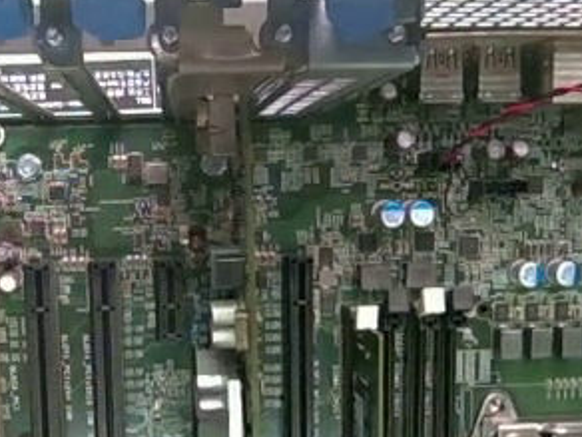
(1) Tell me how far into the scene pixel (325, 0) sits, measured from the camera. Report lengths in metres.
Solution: The depth is 0.134 metres.
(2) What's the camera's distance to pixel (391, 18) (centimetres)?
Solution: About 13.9 centimetres from the camera.
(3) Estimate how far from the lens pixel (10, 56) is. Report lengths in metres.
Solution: Roughly 0.143 metres.
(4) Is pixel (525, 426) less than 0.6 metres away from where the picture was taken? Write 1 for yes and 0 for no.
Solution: 1
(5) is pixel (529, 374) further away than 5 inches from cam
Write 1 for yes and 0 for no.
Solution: 1
